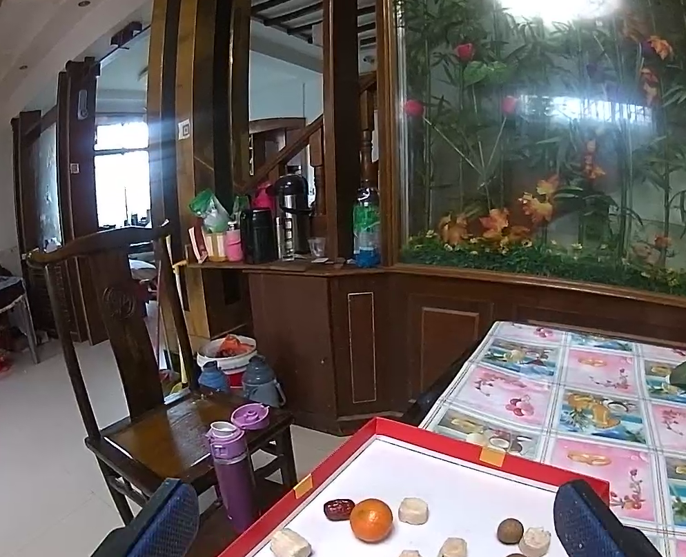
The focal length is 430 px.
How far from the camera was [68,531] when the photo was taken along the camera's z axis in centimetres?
112.7

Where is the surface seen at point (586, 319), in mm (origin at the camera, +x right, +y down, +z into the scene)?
(858, 116, 1324)

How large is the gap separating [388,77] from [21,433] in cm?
258.9

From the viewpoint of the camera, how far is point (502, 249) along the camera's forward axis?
4.950 ft

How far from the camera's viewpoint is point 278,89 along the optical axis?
4.959 metres

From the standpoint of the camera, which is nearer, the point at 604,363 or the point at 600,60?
the point at 604,363

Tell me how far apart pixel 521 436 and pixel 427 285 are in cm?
118.7

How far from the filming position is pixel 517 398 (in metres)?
0.548

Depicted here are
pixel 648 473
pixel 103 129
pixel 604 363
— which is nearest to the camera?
pixel 648 473

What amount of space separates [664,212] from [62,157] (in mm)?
4071

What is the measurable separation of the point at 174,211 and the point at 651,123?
7.267 feet

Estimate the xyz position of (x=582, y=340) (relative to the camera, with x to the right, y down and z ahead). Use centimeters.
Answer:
(45.9, 10.4, 71.9)

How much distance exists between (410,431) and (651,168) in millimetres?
1408

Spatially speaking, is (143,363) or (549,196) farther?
(549,196)

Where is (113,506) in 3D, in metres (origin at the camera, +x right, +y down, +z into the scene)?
(-0.915, 0.824, 1.295)

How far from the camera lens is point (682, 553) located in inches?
8.93

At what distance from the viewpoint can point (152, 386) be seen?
1.078 meters

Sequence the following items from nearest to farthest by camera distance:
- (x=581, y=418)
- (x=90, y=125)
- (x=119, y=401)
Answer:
(x=581, y=418), (x=119, y=401), (x=90, y=125)

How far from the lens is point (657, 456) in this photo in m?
0.372

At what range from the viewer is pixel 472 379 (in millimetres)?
597

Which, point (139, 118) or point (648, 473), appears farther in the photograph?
point (139, 118)

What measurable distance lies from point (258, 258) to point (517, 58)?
1.348 metres

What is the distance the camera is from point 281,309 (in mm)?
1805
